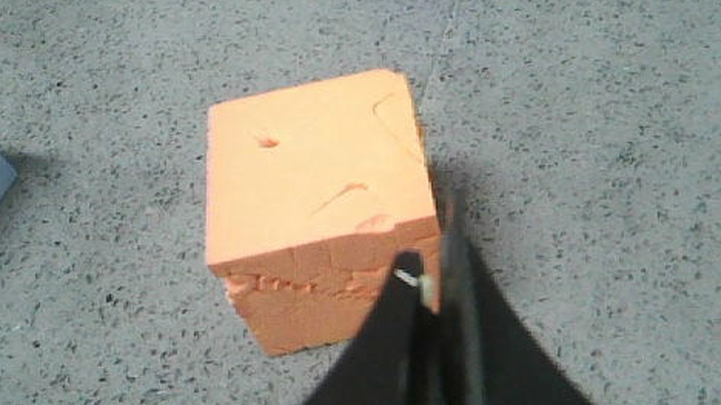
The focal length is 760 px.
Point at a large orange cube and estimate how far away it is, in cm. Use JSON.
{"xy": [321, 190], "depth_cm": 21.4}
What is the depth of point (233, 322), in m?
0.26
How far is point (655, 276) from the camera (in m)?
0.25
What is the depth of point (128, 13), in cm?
37.3
